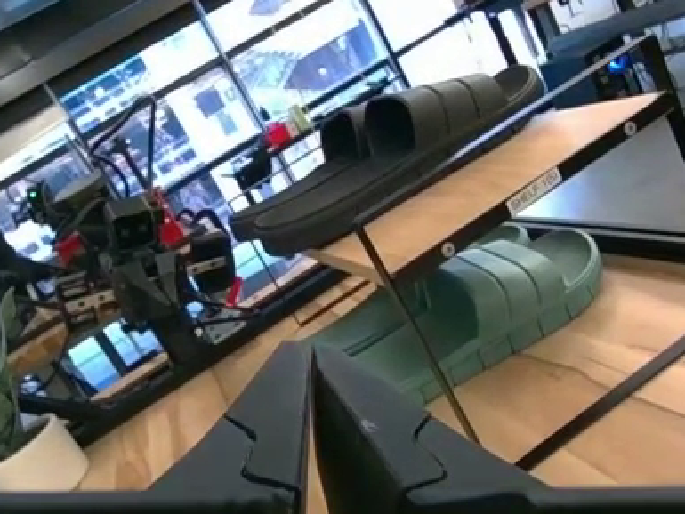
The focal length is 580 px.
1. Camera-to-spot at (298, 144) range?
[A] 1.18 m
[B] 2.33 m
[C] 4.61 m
C
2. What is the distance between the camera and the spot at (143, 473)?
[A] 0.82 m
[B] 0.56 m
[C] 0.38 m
B
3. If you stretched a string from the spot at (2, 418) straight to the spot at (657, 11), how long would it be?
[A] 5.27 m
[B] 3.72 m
B
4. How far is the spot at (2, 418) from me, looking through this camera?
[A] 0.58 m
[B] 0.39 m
A
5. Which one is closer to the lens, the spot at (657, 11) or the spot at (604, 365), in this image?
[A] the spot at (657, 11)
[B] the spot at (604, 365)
B
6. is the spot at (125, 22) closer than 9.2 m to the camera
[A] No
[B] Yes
B
